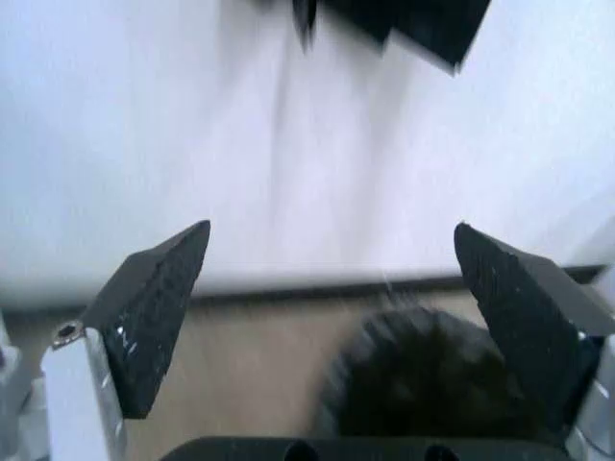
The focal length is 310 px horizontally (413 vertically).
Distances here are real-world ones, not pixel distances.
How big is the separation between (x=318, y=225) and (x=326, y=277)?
10.9 centimetres

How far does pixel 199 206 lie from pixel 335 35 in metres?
0.26

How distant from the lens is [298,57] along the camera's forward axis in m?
0.38

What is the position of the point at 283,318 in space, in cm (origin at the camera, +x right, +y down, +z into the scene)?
(-4.1, 11.9, 58.4)

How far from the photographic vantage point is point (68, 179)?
387 mm

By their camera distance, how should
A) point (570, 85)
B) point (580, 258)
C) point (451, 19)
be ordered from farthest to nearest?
point (580, 258)
point (570, 85)
point (451, 19)

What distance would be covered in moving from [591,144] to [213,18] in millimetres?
692

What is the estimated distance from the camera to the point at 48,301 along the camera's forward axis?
470 millimetres

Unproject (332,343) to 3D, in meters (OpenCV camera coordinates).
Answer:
(0.051, 0.154, 0.582)

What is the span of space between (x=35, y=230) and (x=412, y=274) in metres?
0.66

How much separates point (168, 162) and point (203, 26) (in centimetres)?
14.2

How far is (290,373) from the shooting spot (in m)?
0.53

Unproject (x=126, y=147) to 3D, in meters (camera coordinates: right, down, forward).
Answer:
(-0.224, -0.081, 0.385)

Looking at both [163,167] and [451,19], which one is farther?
[163,167]

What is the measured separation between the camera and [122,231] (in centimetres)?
44.7

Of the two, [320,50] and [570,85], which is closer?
[320,50]

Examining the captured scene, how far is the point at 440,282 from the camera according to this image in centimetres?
72.3

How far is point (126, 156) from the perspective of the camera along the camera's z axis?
1.279 feet

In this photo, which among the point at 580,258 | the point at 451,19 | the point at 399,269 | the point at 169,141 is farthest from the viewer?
the point at 580,258

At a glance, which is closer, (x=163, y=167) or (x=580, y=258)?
(x=163, y=167)

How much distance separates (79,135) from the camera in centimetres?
36.3

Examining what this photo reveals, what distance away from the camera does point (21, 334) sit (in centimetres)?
44.9

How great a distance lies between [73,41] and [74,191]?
0.486 ft
